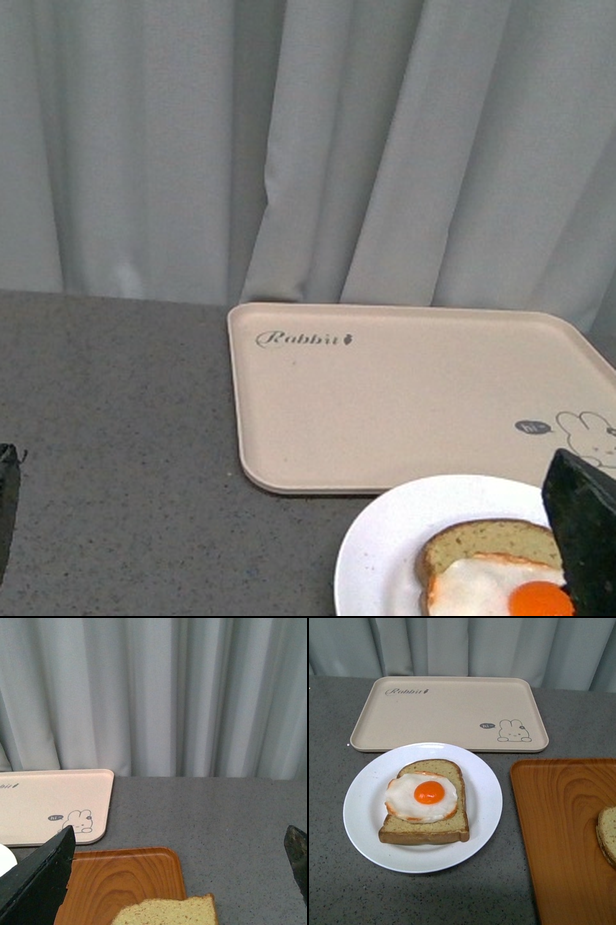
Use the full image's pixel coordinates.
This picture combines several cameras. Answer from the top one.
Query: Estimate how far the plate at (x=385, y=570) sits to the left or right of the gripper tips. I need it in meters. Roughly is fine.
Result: My estimate is 0.09 m right.
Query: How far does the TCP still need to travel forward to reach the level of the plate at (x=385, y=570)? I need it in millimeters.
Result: About 193 mm along the axis.
